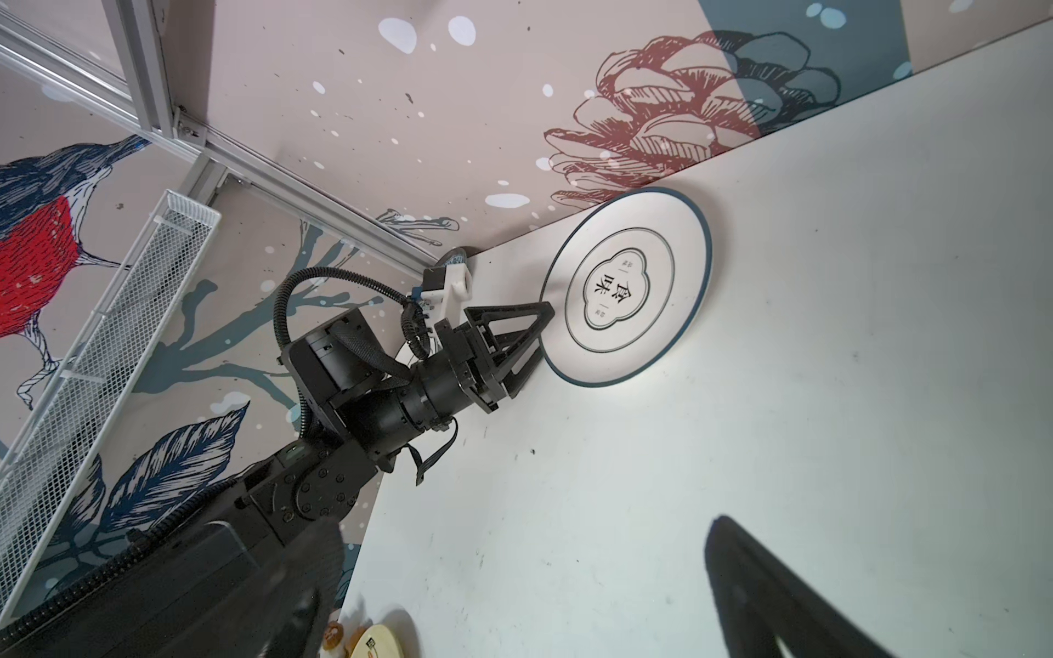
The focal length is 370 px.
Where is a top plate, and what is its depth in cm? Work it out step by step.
Position in the image: (627, 279)
Endpoints: (556, 371), (692, 202)
Span in pixels = √((692 − 556)² + (371 − 202)²) = 217 px
Actual span ≈ 18.6 cm
Distance from the camera = focal length × actual span ÷ span in pixels = 370 × 18.6 ÷ 217 = 31.7 cm
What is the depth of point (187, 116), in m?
0.48
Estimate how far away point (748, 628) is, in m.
0.08
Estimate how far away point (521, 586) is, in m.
0.31
